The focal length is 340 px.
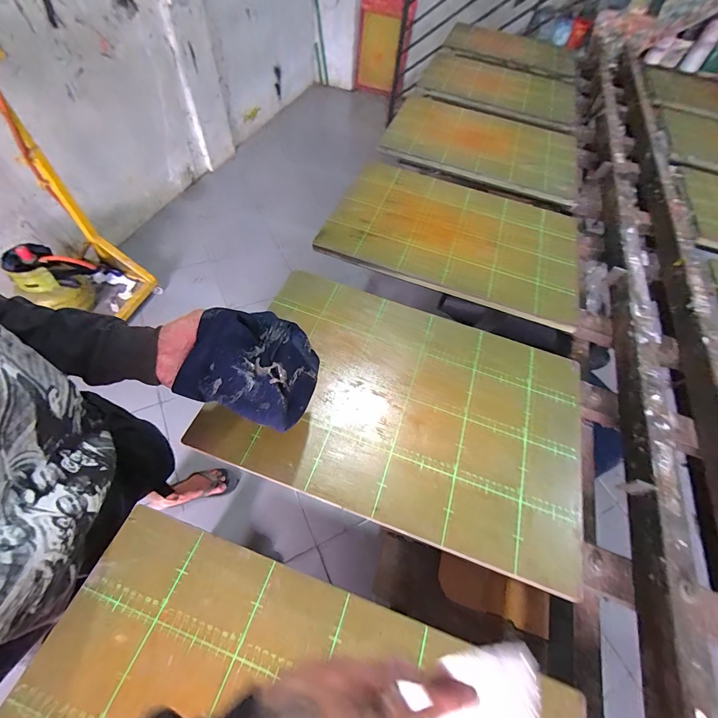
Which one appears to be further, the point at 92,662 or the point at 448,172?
the point at 448,172

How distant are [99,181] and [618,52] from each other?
2.693 m

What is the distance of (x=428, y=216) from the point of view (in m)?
0.835

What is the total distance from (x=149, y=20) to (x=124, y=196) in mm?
733

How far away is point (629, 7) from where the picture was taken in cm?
163.9

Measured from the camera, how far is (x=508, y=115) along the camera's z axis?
1.150 m

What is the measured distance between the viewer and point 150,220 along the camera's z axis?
71.68 inches

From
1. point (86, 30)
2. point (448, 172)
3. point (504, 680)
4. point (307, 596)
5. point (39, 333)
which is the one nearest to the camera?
point (504, 680)

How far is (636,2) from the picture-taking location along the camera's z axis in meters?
1.635

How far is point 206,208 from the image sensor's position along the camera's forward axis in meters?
2.024

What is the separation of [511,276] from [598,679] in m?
0.668

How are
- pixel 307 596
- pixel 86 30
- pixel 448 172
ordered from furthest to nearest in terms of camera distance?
pixel 86 30, pixel 448 172, pixel 307 596

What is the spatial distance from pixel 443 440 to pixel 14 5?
6.237 feet

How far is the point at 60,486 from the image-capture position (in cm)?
32.3

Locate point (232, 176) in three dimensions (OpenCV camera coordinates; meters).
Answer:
(-0.811, -1.174, 2.178)

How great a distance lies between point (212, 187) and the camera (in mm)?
2080

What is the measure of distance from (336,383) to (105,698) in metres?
0.446

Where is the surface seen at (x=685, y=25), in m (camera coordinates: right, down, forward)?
(1.553, -1.587, 1.611)

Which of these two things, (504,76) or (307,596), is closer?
(307,596)

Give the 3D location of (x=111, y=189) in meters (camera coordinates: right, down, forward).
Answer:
(-1.183, -0.812, 1.622)

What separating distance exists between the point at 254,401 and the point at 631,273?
31.66 inches

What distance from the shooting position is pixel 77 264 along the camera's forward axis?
1.385 meters

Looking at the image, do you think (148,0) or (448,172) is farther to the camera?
(148,0)
